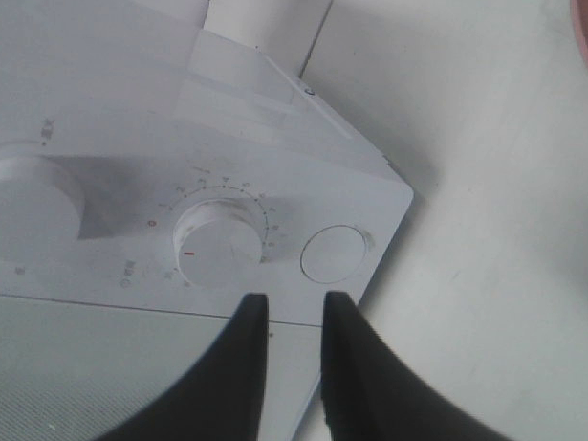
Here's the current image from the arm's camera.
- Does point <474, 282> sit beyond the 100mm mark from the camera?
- Yes.
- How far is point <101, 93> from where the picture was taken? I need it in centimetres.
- 18.0cm from the camera.
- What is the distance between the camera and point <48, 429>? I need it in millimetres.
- Somewhere near 248mm.
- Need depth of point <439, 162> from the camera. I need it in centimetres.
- Approximately 25.4cm.
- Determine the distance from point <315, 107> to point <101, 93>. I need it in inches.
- Best guess: 6.9in.
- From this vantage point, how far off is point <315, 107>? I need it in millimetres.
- Its depth is about 328mm.
